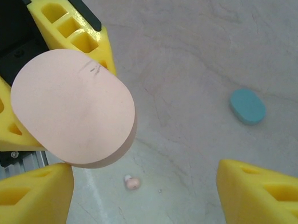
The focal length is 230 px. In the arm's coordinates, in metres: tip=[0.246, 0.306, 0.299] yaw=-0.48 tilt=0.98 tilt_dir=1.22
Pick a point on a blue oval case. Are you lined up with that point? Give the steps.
Blue oval case: pixel (247, 106)
Where the gripper would land, going straight down: (180, 200)
Offset right in the image ≈ 0.117 m
Offset up in the image ≈ 0.130 m
Image right, in the arm's axes = (cos(yaw), sin(yaw)) = (cos(-0.48), sin(-0.48)) = (0.887, -0.462)
Image up, in the arm's axes = (-sin(yaw), cos(yaw)) = (0.462, 0.887)
Move = offset right × image right + offset up × image up = 0.117 × (0.887, -0.462) + 0.130 × (0.462, 0.887) = (0.164, 0.061) m
Target = tip + move = (0.246, 0.306) + (0.164, 0.061) = (0.410, 0.367) m
Length of the move = √(0.164² + 0.061²) = 0.175 m
Lined up (within 0.02 m)? 0.175 ≥ 0.02, so no
